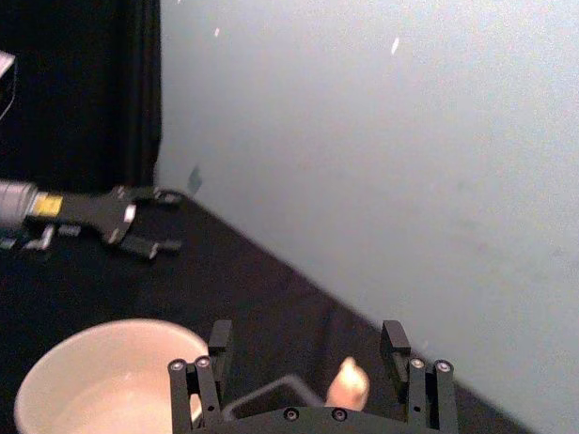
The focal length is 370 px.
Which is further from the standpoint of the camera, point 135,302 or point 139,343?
point 135,302

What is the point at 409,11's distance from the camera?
429mm

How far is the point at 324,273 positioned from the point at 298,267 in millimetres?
61

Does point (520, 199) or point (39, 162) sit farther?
point (39, 162)

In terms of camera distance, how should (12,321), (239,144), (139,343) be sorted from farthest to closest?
1. (239,144)
2. (12,321)
3. (139,343)

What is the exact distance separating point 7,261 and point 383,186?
0.533 meters

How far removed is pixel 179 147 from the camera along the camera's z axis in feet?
3.022

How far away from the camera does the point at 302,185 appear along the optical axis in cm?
60.6

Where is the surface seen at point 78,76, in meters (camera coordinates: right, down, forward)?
(-0.500, -0.333, 0.868)

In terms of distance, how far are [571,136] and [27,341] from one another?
22.41 inches

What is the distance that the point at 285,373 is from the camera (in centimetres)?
39.9

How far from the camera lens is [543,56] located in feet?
1.108

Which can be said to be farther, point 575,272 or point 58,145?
point 58,145

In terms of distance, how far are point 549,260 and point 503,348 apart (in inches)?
4.32

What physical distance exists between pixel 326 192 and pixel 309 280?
0.146 m

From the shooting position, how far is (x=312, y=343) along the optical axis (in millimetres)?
453

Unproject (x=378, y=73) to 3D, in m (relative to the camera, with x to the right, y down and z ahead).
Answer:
(0.114, -0.184, 0.473)

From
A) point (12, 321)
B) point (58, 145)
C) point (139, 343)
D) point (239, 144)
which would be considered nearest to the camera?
point (139, 343)

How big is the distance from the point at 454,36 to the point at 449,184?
16.1cm

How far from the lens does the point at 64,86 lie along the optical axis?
85.6 centimetres

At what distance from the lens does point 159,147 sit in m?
1.007

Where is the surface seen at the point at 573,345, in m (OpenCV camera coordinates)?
(0.270, 0.122, 0.348)

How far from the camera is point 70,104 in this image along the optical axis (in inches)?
34.52
